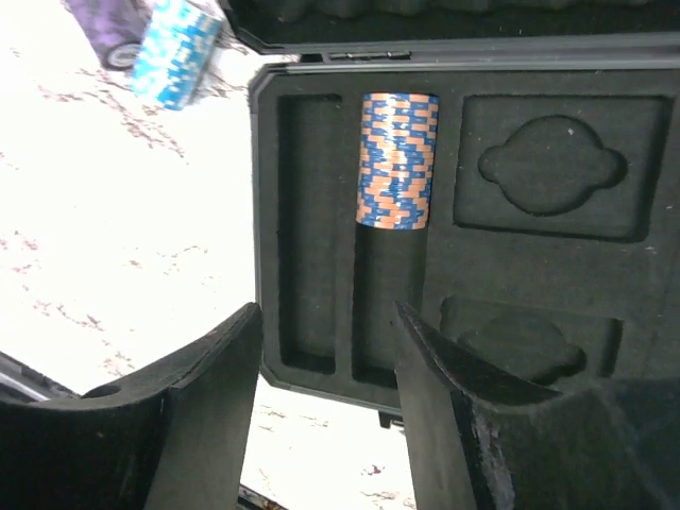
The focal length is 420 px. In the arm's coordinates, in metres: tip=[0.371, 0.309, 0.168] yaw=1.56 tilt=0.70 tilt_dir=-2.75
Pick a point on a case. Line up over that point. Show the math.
Case: at (542, 265)
Where the gripper would land: (394, 247)
Gap right in the picture ≈ 0.082 m
Gap up in the picture ≈ -0.002 m
Picture right, in the arm's axes = (cos(yaw), sin(yaw)) = (cos(1.56), sin(1.56)) = (0.011, 1.000)
Picture up, in the arm's axes = (-sin(yaw), cos(yaw)) = (-1.000, 0.011)
Move = gap right × picture right + gap up × picture up = 0.082 × (0.011, 1.000) + (-0.002) × (-1.000, 0.011) = (0.003, 0.082) m
Goal = tip + move = (0.371, 0.309) + (0.003, 0.082) = (0.374, 0.391) m
Length of the move = √(0.003² + 0.082²) = 0.082 m
Lined up before the move (within 0.02 m)? 0.082 ≥ 0.02, so no
